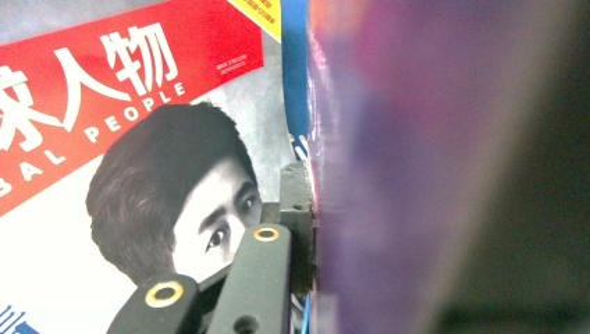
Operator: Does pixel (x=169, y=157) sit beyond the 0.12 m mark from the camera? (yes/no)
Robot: Yes
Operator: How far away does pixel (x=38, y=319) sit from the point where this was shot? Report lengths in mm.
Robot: I'd say 105 mm.
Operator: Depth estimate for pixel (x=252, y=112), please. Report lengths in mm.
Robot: Approximately 203 mm.
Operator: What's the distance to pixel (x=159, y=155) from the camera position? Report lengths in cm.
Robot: Looks like 15.3 cm.
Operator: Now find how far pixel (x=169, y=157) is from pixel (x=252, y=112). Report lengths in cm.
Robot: Estimated: 6.7 cm.
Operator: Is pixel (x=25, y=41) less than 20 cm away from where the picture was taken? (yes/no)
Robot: Yes
